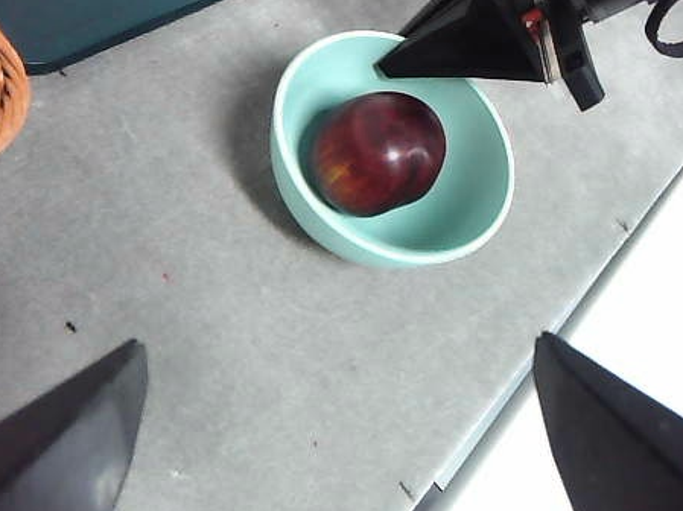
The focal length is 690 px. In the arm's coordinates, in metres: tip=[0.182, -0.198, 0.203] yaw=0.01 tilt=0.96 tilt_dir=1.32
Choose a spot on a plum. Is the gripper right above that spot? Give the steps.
Plum: at (376, 154)
Where the gripper would land: (190, 499)
Gap right in the image ≈ 0.059 m
Gap up in the image ≈ 0.138 m
Image right, in the arm's axes = (cos(yaw), sin(yaw)) = (cos(0.01), sin(0.01)) = (1.000, 0.010)
Image up, in the arm's axes = (-sin(yaw), cos(yaw)) = (-0.010, 1.000)
Move = gap right × image right + gap up × image up = 0.059 × (1.000, 0.010) + 0.138 × (-0.010, 1.000) = (0.058, 0.139) m
Goal = tip + move = (0.182, -0.198) + (0.058, 0.139) = (0.240, -0.059) m
Distance to move = √(0.058² + 0.139²) = 0.151 m
Lined up (within 0.02 m)? 0.151 ≥ 0.02, so no
